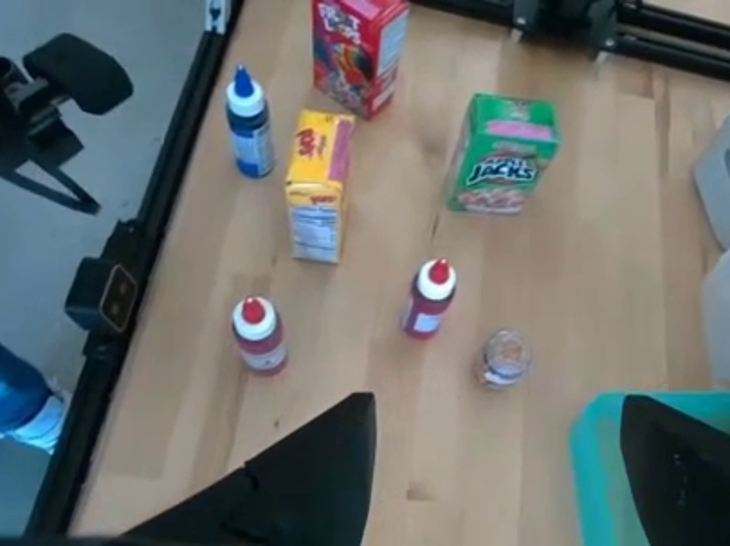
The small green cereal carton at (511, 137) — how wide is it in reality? 7.8 centimeters
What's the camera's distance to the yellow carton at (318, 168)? 42.0 centimeters
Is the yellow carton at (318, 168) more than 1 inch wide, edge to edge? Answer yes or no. Yes
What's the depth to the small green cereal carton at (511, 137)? 47.4 centimeters
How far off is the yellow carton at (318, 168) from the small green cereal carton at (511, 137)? 15.9 centimeters
